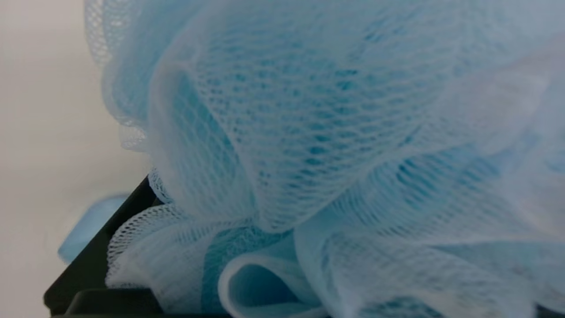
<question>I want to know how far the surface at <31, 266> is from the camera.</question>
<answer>19 cm.</answer>
